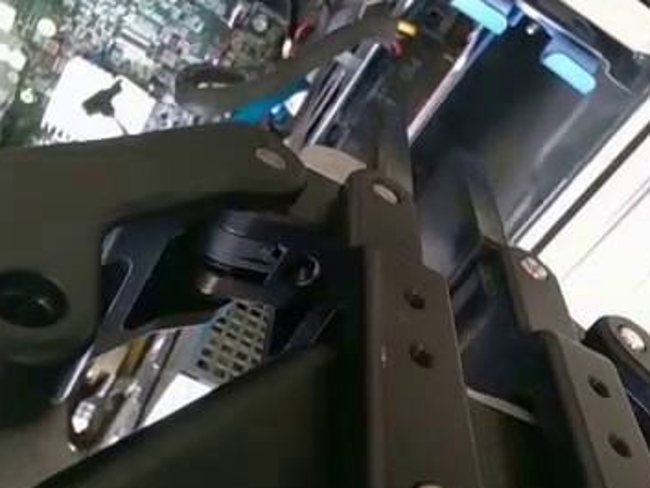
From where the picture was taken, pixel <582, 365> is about 98mm away.
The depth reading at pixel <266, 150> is 116mm.
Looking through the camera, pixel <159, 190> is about 96mm away.
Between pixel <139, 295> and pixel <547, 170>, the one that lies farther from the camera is pixel <547, 170>.
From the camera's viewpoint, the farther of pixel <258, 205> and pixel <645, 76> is pixel <645, 76>.
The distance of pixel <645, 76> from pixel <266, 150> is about 125mm.
